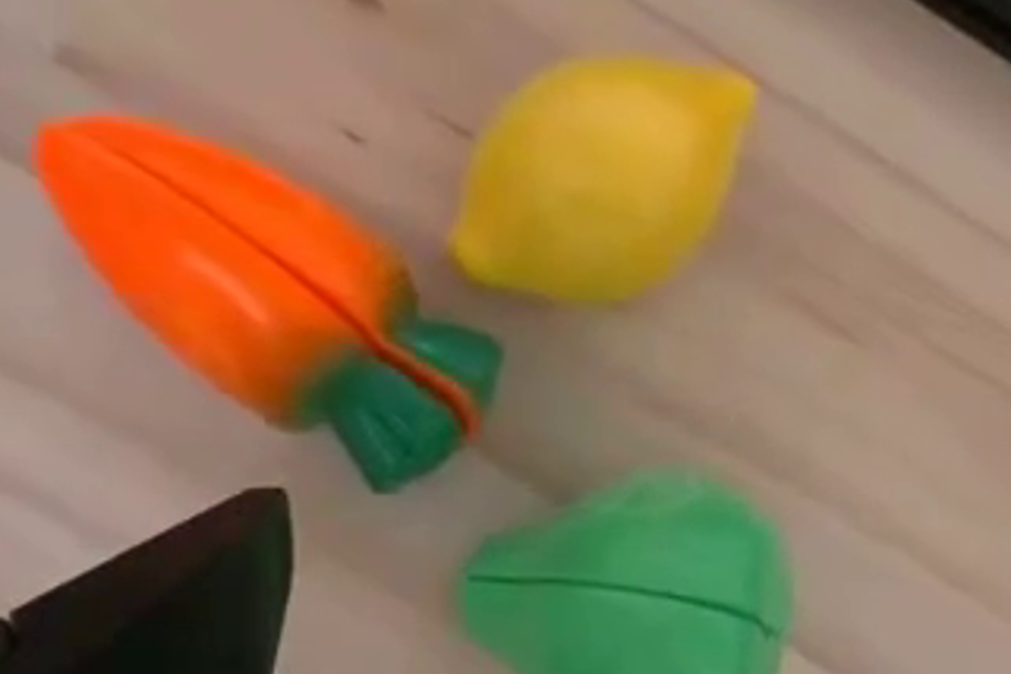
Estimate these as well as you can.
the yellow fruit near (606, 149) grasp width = 0.04 meters
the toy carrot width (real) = 0.04 meters
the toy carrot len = 0.09 meters
